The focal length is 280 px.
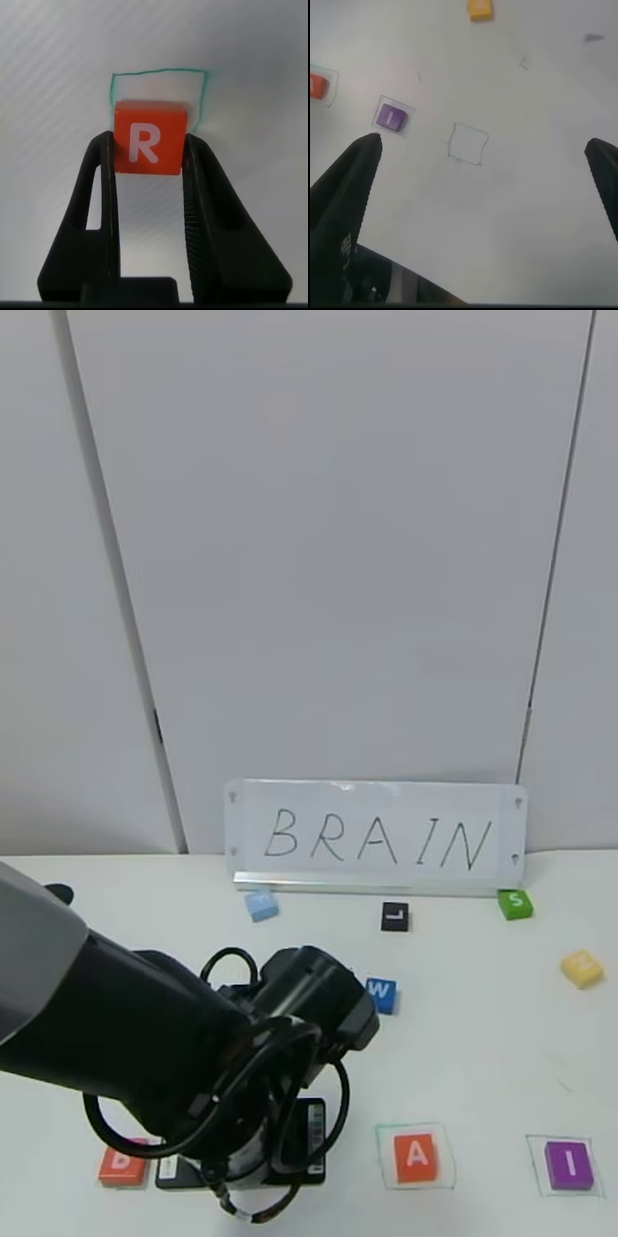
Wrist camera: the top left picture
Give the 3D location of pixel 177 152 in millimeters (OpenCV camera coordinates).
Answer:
(10, -1, 120)

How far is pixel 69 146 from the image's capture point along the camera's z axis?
5.30 inches

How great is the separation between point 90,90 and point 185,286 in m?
0.139

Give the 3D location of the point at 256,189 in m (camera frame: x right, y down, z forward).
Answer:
(0.054, 0.019, 0.154)

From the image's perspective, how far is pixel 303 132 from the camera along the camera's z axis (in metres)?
0.142

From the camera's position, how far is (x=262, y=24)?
0.119 meters

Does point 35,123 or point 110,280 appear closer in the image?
point 110,280

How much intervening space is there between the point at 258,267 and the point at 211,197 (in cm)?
2.8

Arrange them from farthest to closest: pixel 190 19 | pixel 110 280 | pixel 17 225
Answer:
pixel 17 225
pixel 190 19
pixel 110 280

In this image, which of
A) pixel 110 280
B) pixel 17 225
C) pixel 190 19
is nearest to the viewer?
pixel 110 280

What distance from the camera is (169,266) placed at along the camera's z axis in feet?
0.573

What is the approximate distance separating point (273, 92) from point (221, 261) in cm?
8.9

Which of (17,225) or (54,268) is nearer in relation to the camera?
(54,268)

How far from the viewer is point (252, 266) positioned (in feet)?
0.237

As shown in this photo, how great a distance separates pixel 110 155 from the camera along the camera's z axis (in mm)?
108

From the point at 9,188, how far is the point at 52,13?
0.091m

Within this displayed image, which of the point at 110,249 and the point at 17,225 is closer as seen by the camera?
the point at 110,249

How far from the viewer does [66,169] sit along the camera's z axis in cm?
14.0

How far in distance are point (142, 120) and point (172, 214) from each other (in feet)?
0.218

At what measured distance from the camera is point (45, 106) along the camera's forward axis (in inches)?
4.92

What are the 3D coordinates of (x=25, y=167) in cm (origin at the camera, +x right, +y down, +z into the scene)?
(-6.7, 0.7, 13.8)

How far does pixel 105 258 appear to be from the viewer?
0.073 m

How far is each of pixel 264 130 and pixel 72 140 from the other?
0.094m
